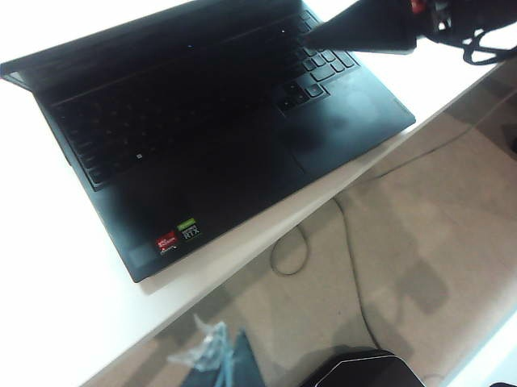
the keypad @ column 323, row 65 sideways correction:
Right 7.8 centimeters
the keypad @ column 323, row 65 camera depth:
45.8 centimeters
